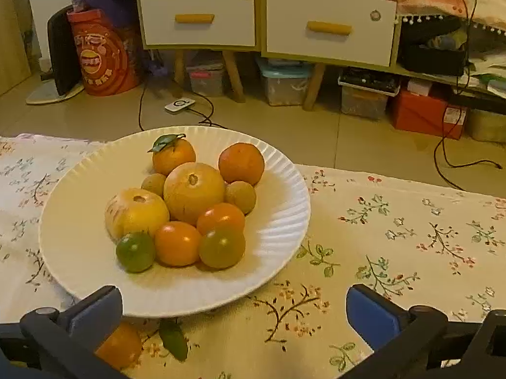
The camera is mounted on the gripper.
[INFO] true width of the orange tomato @ (176, 239): 3.2 cm
[INFO] the green leaf @ (165, 140) z-depth: 30.4 cm
[INFO] camera depth of the floral cloth @ (466, 255): 25.9 cm
